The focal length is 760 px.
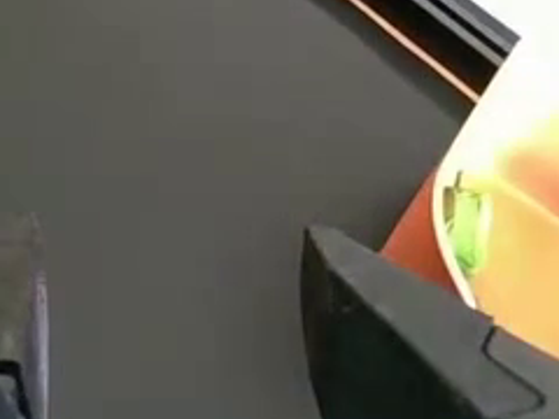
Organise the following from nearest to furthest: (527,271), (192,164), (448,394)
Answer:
(448,394), (192,164), (527,271)

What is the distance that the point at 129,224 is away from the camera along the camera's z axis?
29.7cm

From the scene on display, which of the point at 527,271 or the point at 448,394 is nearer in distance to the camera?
the point at 448,394

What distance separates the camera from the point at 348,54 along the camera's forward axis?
38.9cm

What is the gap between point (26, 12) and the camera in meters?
0.33

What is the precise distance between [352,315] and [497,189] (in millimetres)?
295

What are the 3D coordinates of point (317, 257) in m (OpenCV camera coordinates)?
(0.004, 0.006, 0.100)

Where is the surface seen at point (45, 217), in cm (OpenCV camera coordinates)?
(-9.1, 0.3, 28.5)

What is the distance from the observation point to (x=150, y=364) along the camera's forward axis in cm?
27.4

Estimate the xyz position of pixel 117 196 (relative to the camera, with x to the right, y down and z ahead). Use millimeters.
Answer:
(-66, -5, 302)

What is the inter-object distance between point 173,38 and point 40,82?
7.1cm

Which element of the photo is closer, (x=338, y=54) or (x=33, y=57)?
(x=33, y=57)

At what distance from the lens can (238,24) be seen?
373 millimetres

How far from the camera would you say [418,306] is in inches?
3.34

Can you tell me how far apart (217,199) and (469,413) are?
0.838 feet

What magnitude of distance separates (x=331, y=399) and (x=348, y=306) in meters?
0.01

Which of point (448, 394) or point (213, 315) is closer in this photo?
point (448, 394)

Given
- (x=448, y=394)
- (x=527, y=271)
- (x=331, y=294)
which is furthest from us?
(x=527, y=271)

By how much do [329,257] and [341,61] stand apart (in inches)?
11.81

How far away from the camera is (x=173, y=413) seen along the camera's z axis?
26.9cm

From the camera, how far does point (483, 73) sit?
1.316ft

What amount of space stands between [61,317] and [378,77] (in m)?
0.20

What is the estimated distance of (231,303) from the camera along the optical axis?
29.8cm
